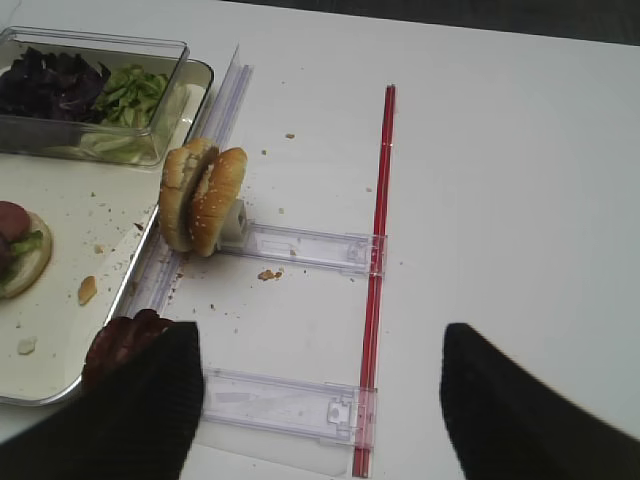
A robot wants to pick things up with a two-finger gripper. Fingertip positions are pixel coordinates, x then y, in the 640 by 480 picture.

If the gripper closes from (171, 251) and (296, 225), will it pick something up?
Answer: No

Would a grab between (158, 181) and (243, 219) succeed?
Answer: Yes

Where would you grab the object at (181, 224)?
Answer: [[154, 182], [258, 201]]

